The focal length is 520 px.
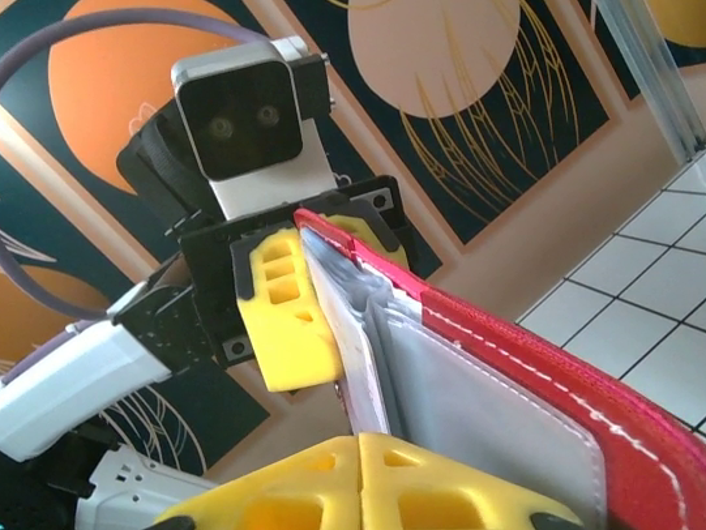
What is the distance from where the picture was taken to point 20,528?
1.343ft

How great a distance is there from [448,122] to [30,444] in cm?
63.5

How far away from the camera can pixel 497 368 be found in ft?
0.265

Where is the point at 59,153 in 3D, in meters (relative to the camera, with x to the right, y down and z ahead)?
(-0.364, -0.138, 0.632)

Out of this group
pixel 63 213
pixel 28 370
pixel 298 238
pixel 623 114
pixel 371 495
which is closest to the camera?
pixel 371 495

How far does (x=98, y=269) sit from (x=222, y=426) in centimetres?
28.9

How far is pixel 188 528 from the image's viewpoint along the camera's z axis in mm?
61

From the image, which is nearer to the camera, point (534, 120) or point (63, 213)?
point (63, 213)

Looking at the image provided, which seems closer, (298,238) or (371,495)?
(371,495)

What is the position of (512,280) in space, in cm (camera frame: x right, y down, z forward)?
(25.6, 2.4, 83.1)

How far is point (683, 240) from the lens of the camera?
2.179 ft

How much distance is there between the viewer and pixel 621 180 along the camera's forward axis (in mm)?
844

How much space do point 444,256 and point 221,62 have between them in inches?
25.20

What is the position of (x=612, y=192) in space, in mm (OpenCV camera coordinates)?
(425, -118, 844)

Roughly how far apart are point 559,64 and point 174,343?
0.714 metres

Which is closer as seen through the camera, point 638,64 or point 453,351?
point 453,351

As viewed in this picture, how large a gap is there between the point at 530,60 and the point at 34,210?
714 millimetres

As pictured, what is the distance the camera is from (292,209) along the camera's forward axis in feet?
0.708

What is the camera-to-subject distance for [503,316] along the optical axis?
80.3 centimetres

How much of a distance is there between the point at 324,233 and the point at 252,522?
0.089 metres

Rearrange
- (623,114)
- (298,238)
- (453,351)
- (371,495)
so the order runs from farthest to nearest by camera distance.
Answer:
1. (623,114)
2. (298,238)
3. (453,351)
4. (371,495)

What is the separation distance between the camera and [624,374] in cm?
56.7

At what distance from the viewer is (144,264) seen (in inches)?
27.08
